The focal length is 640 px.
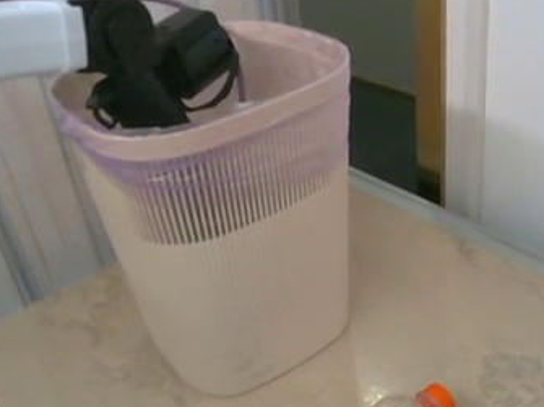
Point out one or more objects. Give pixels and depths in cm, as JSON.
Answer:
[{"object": "bin", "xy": [246, 245], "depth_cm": 54.6}]

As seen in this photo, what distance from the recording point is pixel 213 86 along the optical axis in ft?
2.09

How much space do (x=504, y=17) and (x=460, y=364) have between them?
1.346ft

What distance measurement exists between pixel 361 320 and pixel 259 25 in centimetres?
34.0

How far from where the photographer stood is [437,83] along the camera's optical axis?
0.88 metres

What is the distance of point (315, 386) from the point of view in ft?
2.09

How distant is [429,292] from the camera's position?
28.80 inches

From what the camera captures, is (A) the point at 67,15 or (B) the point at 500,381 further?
(B) the point at 500,381

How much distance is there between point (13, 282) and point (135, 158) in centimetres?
48.0

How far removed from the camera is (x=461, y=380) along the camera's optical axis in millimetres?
618

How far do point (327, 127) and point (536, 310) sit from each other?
329mm

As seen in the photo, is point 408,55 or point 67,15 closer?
point 67,15

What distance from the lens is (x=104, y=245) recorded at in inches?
36.60

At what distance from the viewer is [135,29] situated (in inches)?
19.45

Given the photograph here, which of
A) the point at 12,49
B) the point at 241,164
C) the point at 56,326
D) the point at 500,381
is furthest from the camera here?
the point at 56,326

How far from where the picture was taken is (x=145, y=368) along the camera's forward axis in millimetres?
691

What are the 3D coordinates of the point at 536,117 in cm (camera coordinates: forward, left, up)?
(77.6, -32.3, 10.5)

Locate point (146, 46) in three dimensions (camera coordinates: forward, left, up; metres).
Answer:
(0.507, 0.099, 0.126)
